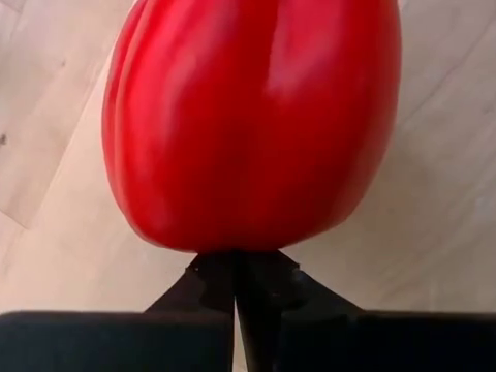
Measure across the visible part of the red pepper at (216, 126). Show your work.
True span ≈ 7.8 cm
Endpoints: (103, 126), (392, 126)
Span in pixels = 392 − 103 = 289 px
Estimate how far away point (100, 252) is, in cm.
16.6
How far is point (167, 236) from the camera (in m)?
0.09
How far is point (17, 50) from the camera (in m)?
0.15
